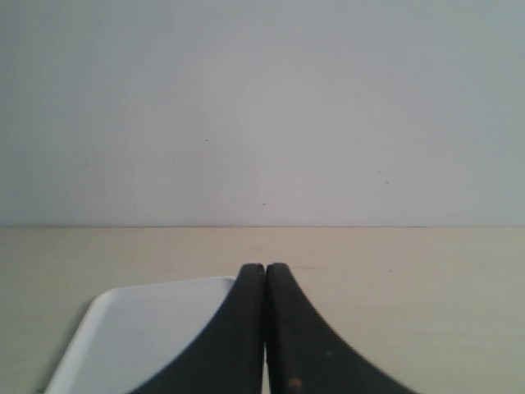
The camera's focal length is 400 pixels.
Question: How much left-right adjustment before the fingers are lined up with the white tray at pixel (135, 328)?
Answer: Probably 14.7 centimeters to the left.

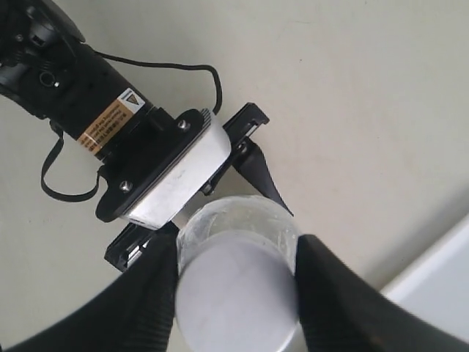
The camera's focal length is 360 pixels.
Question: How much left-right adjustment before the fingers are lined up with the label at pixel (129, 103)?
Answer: Probably 7.2 centimeters to the left.

